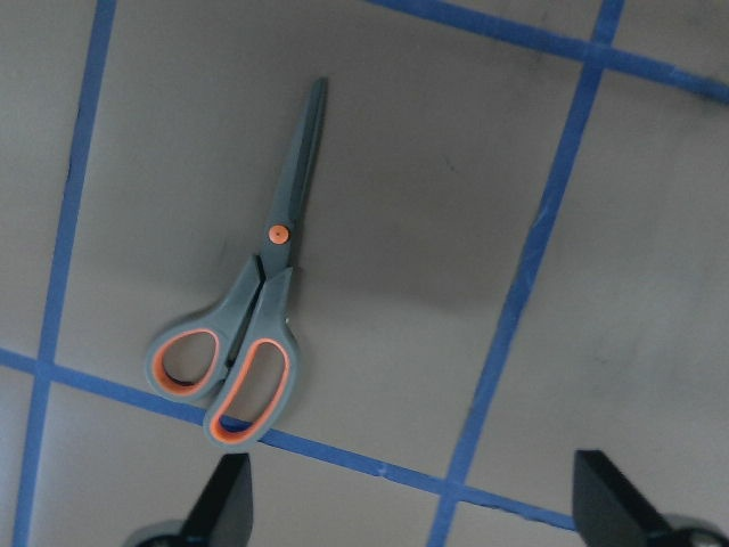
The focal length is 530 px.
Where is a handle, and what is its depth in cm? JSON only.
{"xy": [267, 329], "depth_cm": 27.5}
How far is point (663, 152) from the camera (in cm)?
25.6
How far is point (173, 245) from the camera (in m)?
0.279
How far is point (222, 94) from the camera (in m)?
0.264
